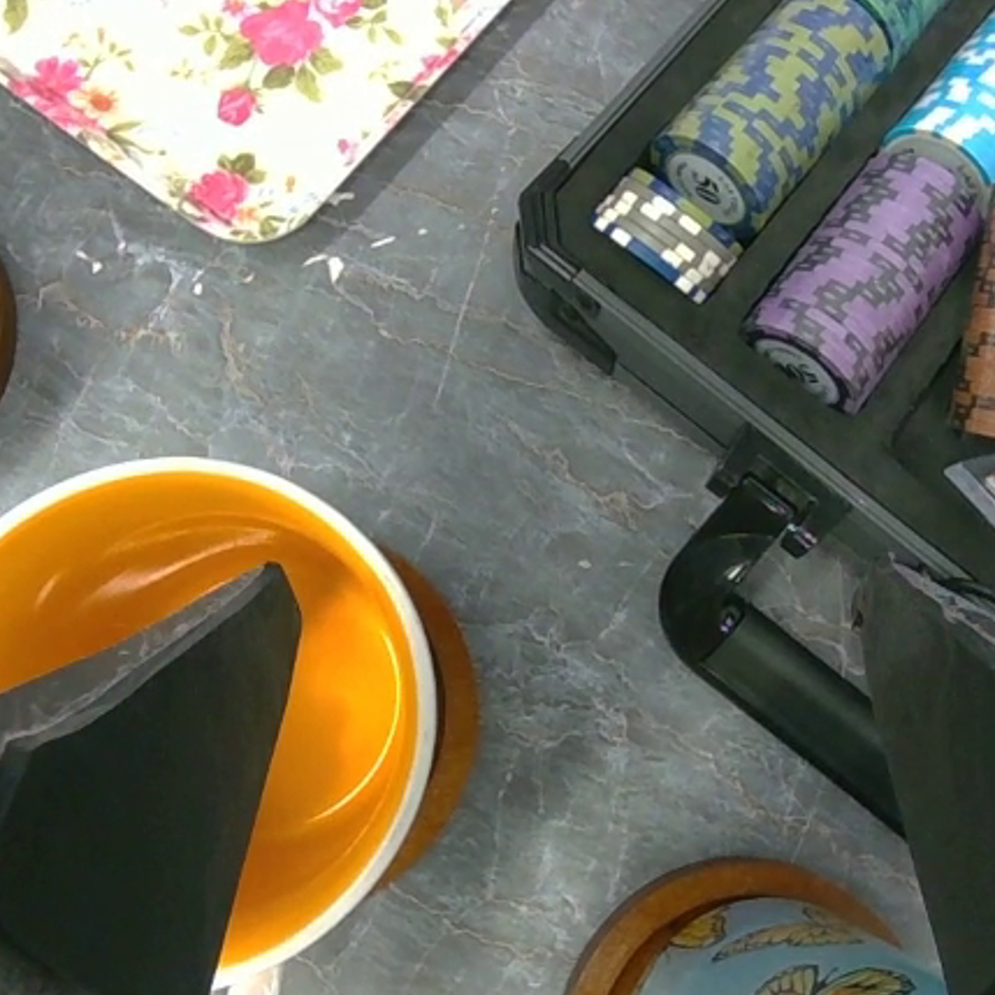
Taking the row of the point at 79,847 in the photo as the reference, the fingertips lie above it.
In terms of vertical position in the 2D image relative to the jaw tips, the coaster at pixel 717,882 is further down.
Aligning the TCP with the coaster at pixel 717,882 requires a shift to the right.
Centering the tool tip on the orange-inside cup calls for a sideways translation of 8.3 cm left.
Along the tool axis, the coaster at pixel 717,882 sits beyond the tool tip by 0.8 cm.
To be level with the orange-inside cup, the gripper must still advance 3.2 cm.
